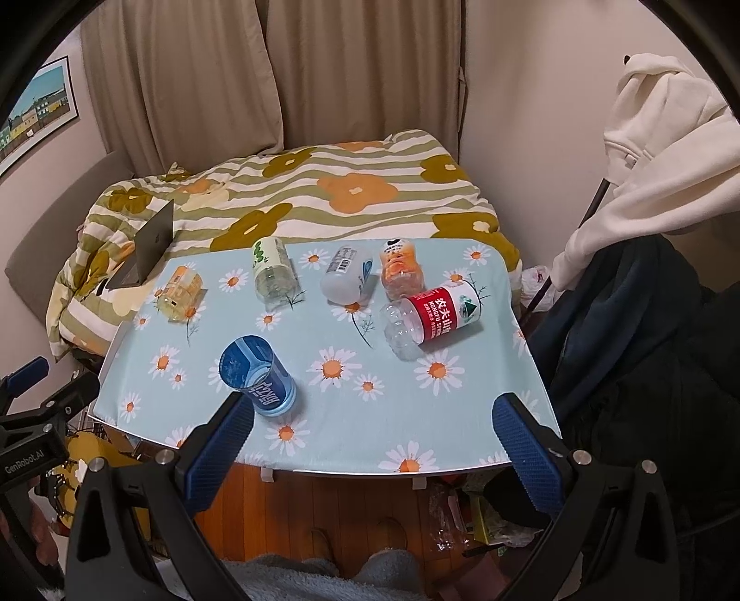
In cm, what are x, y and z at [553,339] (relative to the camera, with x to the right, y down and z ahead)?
(25.0, 3.3, 33.0)

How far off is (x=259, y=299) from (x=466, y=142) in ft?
4.552

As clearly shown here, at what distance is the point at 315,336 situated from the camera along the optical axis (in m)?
0.391

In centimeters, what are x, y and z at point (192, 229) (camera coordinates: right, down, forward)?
(-71.4, -34.4, 93.7)

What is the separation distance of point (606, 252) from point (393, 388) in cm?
30.0

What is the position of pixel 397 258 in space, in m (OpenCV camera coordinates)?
(0.037, -0.080, 0.399)

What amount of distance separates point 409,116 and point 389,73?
0.986ft

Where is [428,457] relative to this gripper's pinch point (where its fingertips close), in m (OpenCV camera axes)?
(0.062, 0.122, 0.155)

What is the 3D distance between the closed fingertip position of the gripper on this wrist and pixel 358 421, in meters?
0.206

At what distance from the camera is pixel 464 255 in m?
0.484

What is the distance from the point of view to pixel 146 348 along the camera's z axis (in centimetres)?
38.4

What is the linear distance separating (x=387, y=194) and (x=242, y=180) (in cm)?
71.5

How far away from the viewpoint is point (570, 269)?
0.260m

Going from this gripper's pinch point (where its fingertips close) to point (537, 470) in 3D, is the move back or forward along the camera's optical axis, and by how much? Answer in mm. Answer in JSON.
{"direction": "back", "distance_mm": 60}

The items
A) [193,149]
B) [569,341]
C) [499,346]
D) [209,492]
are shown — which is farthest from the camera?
[193,149]

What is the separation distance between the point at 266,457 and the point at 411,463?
16.6cm

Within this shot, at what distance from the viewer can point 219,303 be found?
437mm

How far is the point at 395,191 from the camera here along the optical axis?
0.959m

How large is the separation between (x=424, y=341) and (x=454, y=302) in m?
0.069

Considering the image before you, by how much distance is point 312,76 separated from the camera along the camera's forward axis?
107.8 centimetres

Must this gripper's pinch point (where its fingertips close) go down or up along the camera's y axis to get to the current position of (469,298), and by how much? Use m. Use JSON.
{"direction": "up", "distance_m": 0.057}

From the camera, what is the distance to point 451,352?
0.367 m

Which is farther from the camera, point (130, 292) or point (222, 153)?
point (222, 153)

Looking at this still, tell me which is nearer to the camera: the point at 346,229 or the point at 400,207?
the point at 346,229

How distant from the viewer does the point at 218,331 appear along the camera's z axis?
402mm

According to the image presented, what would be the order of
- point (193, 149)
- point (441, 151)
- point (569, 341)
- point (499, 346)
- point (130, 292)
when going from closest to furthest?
1. point (569, 341)
2. point (499, 346)
3. point (130, 292)
4. point (441, 151)
5. point (193, 149)

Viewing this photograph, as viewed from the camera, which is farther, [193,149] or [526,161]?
[193,149]
